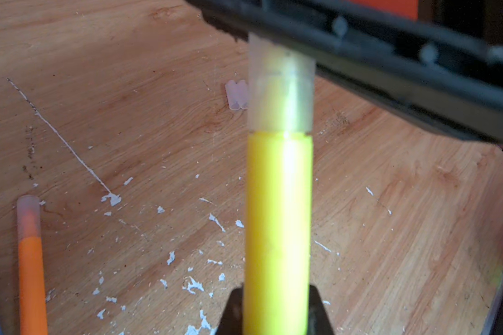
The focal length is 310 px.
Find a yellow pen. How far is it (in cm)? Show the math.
Position in the image: (273, 163)
Opposite edges: (247, 222), (310, 224)
Size in pixels = √((310 − 247)² + (224 − 222)²) = 63 px
True size ≈ 1.4 cm
Distance from the camera = focal length × true size / size in pixels = 310 × 1.4 / 63 = 6.9 cm
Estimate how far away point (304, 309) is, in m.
0.07
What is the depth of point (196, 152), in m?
0.35
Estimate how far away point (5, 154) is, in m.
0.28
